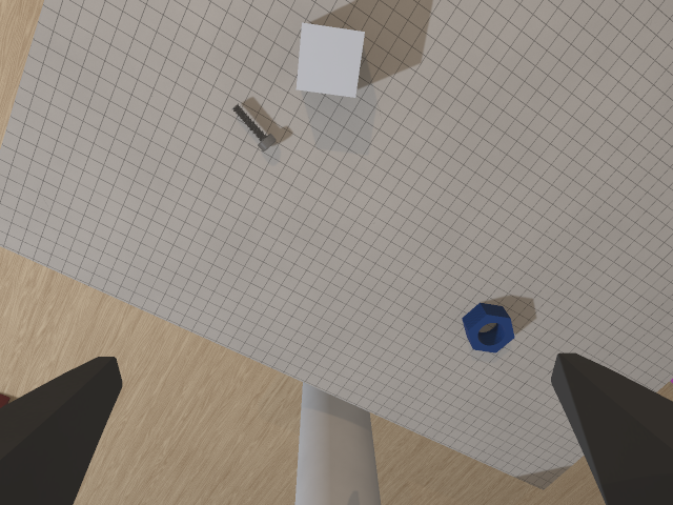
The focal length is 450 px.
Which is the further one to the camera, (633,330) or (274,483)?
(274,483)

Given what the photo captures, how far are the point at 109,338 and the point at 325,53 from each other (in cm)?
121.2

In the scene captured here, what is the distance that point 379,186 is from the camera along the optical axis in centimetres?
30.0

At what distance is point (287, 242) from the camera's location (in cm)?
31.6

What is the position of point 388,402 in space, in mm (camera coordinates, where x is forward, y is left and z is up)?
(382, -45, -128)

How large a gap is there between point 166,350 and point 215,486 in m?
0.562

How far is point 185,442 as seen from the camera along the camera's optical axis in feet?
4.577

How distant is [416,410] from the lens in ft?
1.269

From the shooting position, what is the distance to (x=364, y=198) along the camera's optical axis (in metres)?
0.304

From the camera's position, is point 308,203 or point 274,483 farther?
point 274,483

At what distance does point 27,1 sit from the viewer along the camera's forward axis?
34.64 inches

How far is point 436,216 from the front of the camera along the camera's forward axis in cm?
31.0

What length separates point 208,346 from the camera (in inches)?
48.91

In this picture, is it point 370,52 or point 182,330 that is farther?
point 182,330

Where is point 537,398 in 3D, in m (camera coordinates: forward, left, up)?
(0.384, -0.173, -0.125)

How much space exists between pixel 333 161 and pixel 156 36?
0.127 metres

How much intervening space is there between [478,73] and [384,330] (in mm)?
194

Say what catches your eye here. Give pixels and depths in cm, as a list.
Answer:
- block (329,60): 23.6 cm
- nut (492,336): 34.6 cm
- bolt (256,129): 27.5 cm
